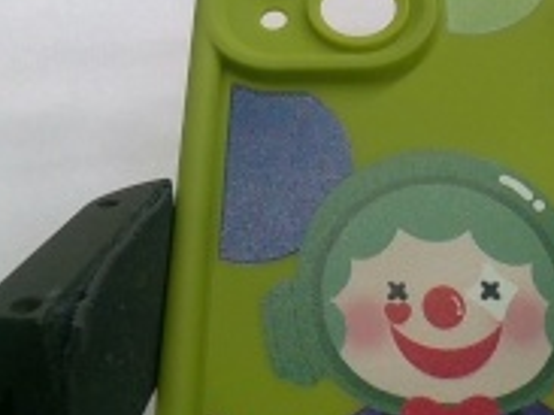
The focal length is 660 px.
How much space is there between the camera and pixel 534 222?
82mm

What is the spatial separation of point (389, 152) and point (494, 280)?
0.88 inches

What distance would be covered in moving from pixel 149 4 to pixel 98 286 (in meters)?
0.219

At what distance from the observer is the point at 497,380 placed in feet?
0.247

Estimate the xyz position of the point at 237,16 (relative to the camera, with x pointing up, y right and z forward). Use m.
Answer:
(0.029, -0.006, 0.100)

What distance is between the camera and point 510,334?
77mm

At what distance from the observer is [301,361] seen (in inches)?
3.10

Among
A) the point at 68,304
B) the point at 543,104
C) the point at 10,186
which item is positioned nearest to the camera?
the point at 68,304

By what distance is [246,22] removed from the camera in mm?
100

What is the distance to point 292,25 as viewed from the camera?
99 mm

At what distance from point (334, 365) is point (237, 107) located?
0.127 feet

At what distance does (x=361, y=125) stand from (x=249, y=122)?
0.051 ft

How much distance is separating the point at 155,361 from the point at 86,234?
0.018m

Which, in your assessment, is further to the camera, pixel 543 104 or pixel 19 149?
pixel 19 149

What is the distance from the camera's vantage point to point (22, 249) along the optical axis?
169 millimetres

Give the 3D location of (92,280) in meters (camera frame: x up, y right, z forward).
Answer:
(-0.008, -0.019, 0.072)

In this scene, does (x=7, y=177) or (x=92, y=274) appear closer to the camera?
(x=92, y=274)

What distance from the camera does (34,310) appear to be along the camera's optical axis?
6.5 centimetres

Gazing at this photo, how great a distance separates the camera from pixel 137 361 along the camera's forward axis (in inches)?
3.12

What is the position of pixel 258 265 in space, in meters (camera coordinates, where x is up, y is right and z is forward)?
(-0.007, -0.002, 0.085)

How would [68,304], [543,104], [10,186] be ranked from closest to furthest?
[68,304]
[543,104]
[10,186]

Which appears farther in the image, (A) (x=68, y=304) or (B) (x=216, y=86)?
(B) (x=216, y=86)
